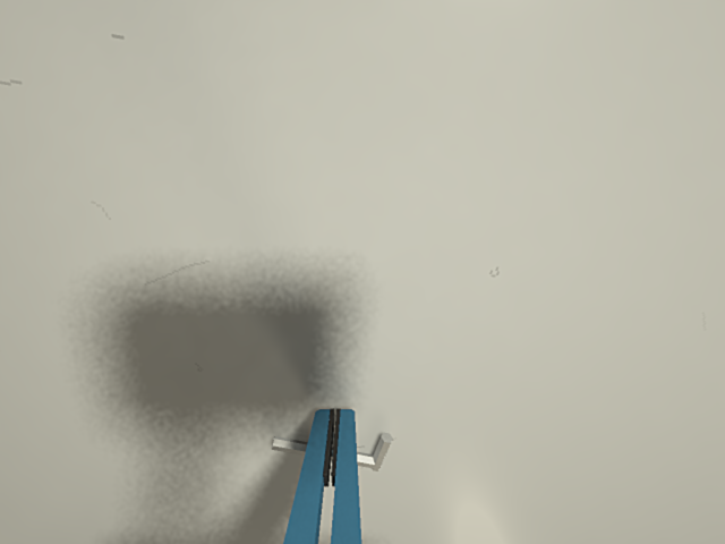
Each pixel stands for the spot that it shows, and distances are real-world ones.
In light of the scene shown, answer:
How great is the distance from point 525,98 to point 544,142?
0.011 meters

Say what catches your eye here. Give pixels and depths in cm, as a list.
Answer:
- hex key (363, 457): 11.8 cm

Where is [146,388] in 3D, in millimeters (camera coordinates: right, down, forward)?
(-73, 39, 109)

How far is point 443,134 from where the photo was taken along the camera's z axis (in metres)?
0.075

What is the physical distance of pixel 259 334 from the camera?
9.9 centimetres

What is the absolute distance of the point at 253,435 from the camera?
0.117 m

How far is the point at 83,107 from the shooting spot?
7.3 cm

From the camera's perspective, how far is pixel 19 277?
0.092 metres

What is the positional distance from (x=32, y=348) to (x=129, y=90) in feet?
0.294

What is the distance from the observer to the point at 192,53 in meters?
0.069

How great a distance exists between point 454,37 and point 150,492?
0.188m

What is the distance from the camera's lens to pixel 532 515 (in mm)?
134

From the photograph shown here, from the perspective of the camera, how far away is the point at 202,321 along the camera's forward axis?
9.7cm

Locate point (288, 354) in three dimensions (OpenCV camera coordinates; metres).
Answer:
(-0.024, 0.026, 0.102)
